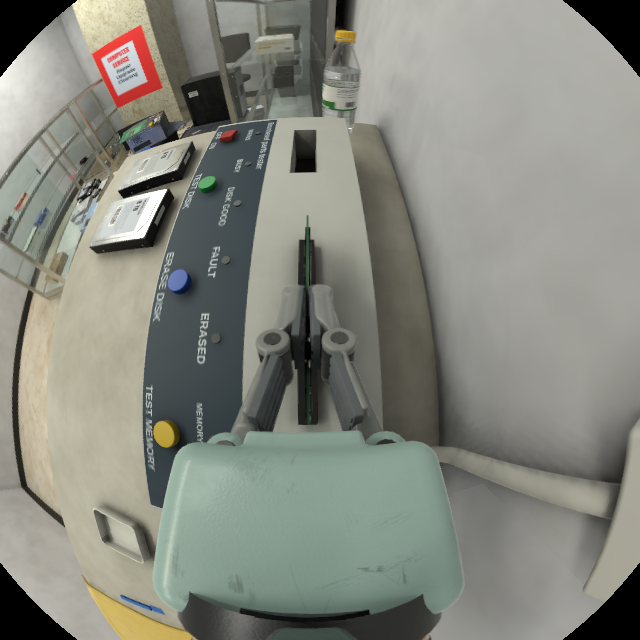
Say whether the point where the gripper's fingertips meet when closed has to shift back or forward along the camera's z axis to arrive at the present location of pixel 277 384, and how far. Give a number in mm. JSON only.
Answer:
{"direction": "back", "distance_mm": 43}

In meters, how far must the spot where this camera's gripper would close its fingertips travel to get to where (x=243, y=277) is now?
0.09

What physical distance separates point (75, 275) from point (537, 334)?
0.62 m

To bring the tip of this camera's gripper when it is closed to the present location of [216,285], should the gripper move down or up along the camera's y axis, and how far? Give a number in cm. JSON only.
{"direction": "up", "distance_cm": 2.7}

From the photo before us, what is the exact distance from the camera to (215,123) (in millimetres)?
1058

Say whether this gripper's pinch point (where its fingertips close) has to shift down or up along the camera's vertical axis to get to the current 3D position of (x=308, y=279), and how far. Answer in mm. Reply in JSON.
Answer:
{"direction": "up", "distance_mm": 22}

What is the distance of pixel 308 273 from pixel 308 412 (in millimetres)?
82

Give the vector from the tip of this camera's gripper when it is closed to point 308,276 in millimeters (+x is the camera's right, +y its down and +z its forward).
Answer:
(0, -24, 10)

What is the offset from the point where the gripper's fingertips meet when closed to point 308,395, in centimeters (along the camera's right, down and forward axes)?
(0.1, 4.2, -1.3)

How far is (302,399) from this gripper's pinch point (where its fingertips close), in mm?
62

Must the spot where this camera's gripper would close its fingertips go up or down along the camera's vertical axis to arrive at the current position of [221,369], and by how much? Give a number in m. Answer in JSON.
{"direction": "down", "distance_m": 0.040}

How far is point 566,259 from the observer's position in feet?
0.28

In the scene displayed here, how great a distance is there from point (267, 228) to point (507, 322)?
0.22 m

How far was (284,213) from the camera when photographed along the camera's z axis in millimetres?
216

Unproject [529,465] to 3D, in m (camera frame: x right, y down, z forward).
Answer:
(0.143, 0.099, 0.099)

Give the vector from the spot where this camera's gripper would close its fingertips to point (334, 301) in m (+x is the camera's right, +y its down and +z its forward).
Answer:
(0.019, -0.012, 0.054)

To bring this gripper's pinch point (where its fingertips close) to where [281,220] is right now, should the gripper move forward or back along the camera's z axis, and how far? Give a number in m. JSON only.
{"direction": "forward", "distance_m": 0.077}

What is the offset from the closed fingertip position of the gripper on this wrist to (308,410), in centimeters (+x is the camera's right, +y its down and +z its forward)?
(0.1, 5.0, -1.6)

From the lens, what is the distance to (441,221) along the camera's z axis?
23.2 cm

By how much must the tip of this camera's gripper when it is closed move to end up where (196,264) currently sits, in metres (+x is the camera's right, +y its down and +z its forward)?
(-0.106, -0.048, 0.062)
